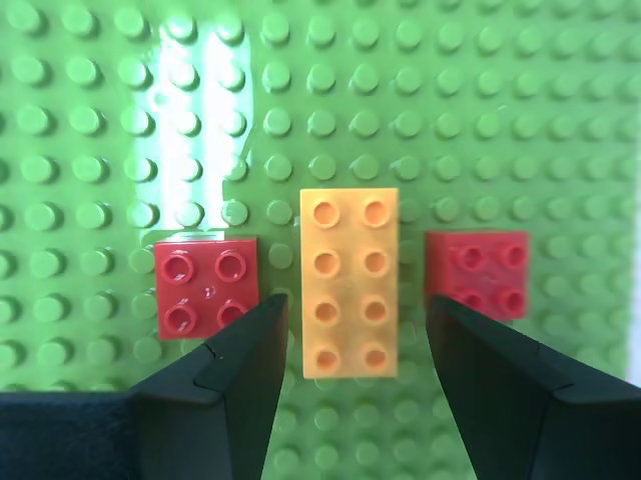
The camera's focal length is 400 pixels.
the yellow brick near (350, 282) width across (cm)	3
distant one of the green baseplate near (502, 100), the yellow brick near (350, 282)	green baseplate
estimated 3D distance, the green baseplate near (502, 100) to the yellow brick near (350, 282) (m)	0.09
